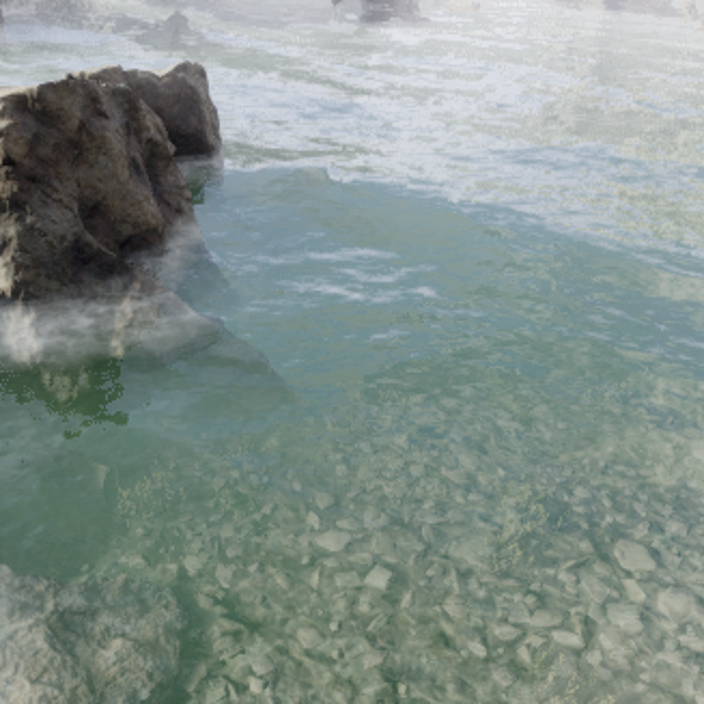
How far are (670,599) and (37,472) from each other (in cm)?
457

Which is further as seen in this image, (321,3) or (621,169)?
(321,3)

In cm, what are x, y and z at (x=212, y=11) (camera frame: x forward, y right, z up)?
(2317, -449, 1056)

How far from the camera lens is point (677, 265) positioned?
31.6 feet

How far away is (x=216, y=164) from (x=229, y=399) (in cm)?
325

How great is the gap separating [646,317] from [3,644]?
23.4ft

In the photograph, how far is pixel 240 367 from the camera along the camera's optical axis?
5971 millimetres

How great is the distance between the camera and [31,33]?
51.1ft

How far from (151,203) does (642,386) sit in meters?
4.59

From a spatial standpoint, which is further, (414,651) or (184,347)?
(184,347)

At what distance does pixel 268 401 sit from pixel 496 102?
554 inches

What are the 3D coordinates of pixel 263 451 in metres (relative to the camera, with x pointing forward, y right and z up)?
(5.59, -0.73, -0.84)

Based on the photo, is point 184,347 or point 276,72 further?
point 276,72

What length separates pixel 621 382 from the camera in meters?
6.44

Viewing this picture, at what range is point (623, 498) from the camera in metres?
5.09

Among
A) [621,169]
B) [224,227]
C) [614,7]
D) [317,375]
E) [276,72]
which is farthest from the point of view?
[614,7]

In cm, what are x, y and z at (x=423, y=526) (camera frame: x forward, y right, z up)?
(485, 50, -127)

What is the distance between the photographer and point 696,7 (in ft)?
98.0

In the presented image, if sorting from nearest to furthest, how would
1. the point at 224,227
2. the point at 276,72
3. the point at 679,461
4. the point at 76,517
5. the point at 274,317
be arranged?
the point at 76,517, the point at 679,461, the point at 274,317, the point at 224,227, the point at 276,72

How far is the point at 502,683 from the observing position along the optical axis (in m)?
3.79

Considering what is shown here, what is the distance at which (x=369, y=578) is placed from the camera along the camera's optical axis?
4.44 meters

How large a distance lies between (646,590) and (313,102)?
1363cm

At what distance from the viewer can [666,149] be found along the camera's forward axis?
14233mm
